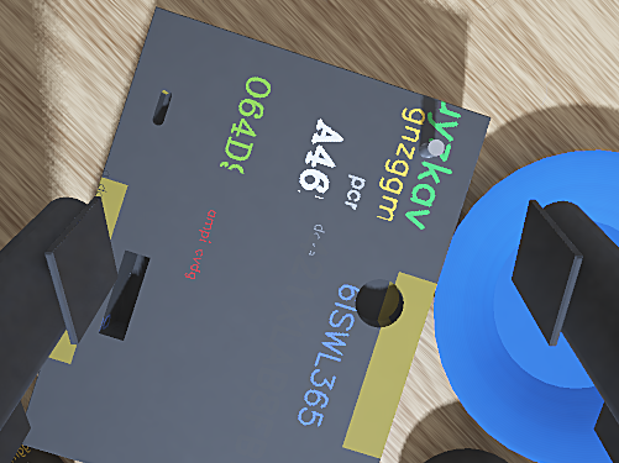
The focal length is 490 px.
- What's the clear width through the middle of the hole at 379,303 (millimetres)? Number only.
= 19
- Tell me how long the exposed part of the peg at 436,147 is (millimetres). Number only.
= 15
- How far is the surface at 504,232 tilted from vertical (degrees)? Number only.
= 64
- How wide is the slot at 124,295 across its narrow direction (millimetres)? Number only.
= 10
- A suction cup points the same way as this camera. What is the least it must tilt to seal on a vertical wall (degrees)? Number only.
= 85
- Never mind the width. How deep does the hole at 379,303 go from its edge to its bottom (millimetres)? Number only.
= 10
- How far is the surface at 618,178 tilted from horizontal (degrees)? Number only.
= 22
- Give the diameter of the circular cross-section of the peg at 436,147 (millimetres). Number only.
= 6
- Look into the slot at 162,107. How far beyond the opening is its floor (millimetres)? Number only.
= 6
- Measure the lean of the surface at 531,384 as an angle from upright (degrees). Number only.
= 61
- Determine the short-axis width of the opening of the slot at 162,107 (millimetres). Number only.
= 4
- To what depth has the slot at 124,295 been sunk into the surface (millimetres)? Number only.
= 18
